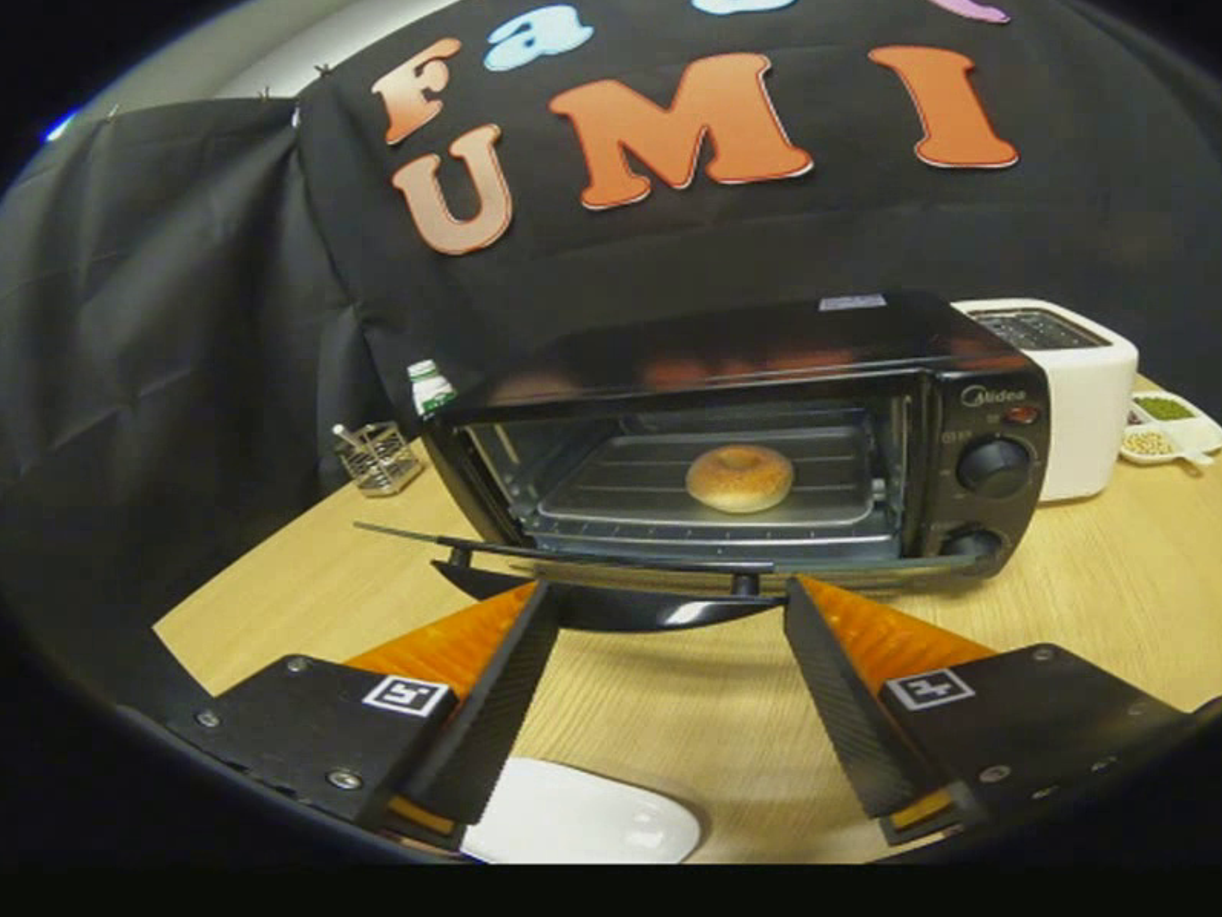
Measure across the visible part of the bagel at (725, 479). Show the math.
True span ~ 8.3 cm
Edge pixels: (686, 479), (793, 479)
Span in pixels = 793 - 686 = 107 px
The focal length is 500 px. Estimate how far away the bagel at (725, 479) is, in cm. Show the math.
Depth = focal length * true span / span in pixels = 500 * 8.3 / 107 = 38.8 cm
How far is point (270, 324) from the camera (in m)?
1.006
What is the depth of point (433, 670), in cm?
8.9
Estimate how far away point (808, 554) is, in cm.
32.0
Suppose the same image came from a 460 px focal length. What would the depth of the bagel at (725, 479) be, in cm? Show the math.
Depth = focal length * true span / span in pixels = 460 * 8.3 / 107 = 35.7 cm
